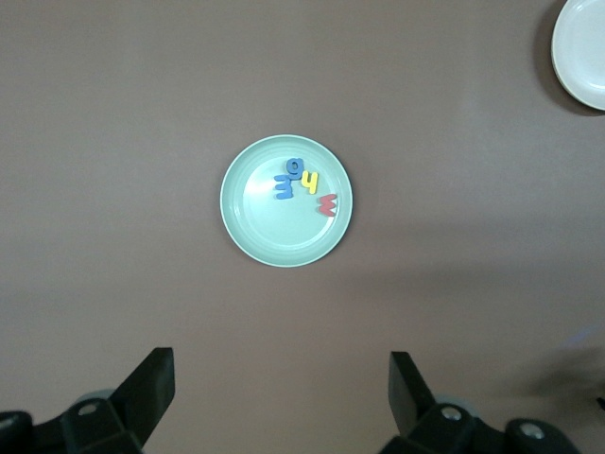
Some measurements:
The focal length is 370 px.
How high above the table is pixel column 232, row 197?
16 mm

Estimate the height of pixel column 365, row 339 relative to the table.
0 mm

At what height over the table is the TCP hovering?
424 mm

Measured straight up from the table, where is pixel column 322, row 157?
15 mm

